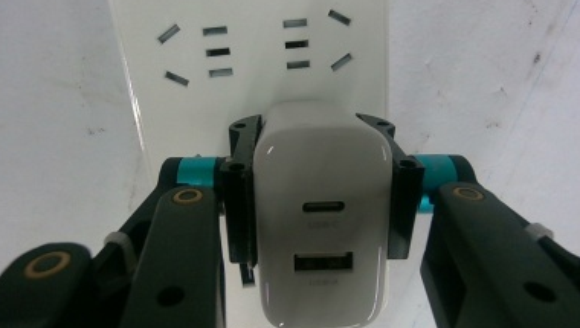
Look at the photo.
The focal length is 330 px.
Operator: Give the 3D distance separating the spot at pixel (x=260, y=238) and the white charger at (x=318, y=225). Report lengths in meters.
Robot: 0.014 m
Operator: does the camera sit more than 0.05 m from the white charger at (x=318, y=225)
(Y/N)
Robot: Y
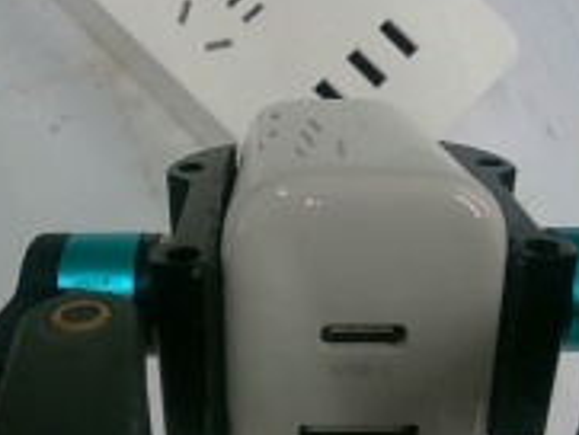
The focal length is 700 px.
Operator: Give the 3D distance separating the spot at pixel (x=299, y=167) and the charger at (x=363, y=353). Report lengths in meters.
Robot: 0.023 m
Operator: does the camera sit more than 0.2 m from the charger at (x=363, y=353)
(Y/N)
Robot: N
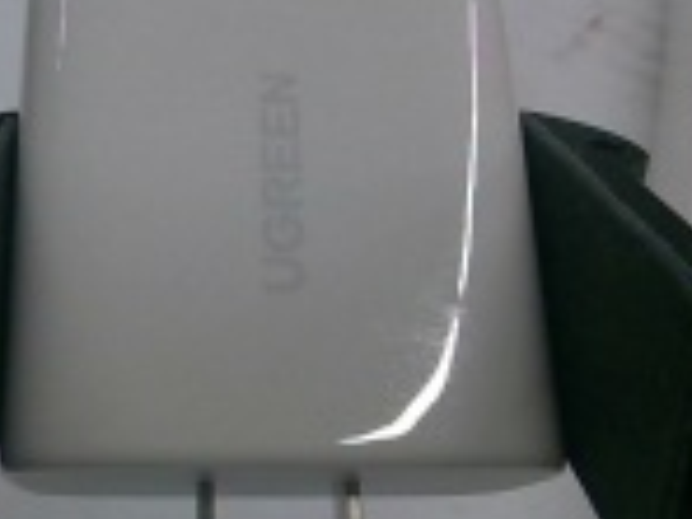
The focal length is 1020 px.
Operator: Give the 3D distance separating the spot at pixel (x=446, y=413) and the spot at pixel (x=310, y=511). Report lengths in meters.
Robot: 0.113 m
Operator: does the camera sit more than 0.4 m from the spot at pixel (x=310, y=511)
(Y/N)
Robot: N
